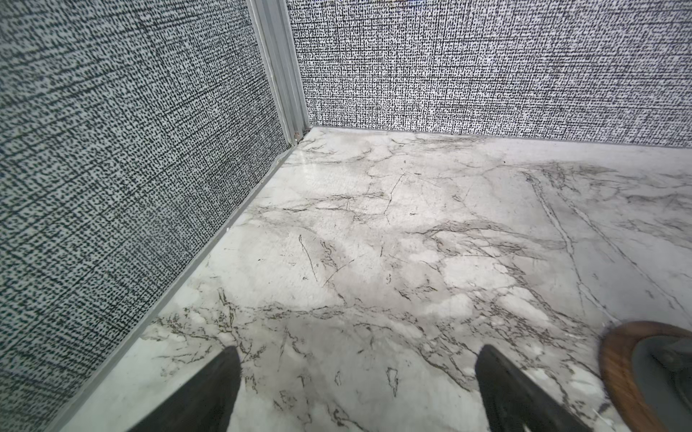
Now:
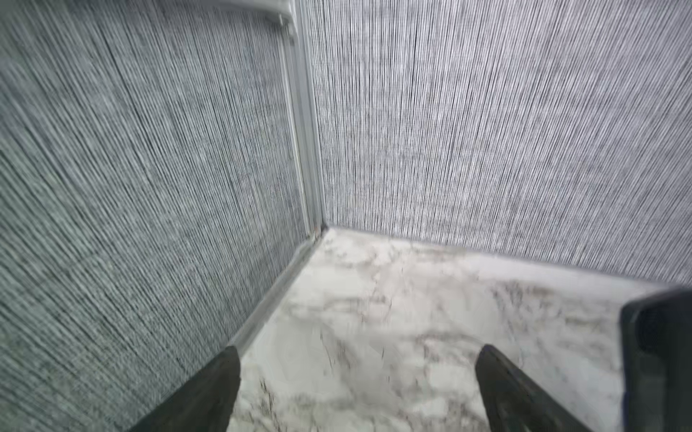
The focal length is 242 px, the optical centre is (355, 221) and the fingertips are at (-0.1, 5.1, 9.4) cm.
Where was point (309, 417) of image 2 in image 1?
[282, 329]
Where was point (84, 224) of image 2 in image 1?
out of view
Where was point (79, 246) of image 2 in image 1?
out of view
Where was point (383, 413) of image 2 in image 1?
[384, 318]
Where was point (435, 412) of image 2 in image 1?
[455, 312]
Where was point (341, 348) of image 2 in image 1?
[326, 249]
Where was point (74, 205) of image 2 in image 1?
out of view
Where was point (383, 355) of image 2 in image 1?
[382, 253]
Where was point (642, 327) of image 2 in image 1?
out of view
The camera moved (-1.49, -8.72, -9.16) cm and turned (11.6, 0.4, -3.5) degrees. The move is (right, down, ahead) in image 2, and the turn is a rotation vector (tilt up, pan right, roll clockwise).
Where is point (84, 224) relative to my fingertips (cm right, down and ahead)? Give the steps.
Match in image 1: out of view, so can't triangulate
Depth by eye: about 21.2 cm
Right of the camera = (x - centre x) * depth / focal length = (84 - 355) * 21.2 / 242 = -23.7 cm
Down from the camera = (y - centre y) * depth / focal length = (224 - 221) * 21.2 / 242 = 0.3 cm
From the fingertips = (right, down, depth) - fingertips = (-23.7, 0.3, 21.2) - (-0.1, 5.1, 9.4) = (-23.6, -4.8, 11.8) cm
Between the fingers? no
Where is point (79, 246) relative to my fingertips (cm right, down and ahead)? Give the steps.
Match in image 1: out of view, so can't triangulate
Depth by eye: about 21.1 cm
Right of the camera: about -24.2 cm
Down from the camera: about 2.0 cm
From the fingertips = (right, down, depth) - fingertips = (-24.2, 2.0, 21.1) - (-0.1, 5.1, 9.4) = (-24.1, -3.1, 11.7) cm
Between the fingers? no
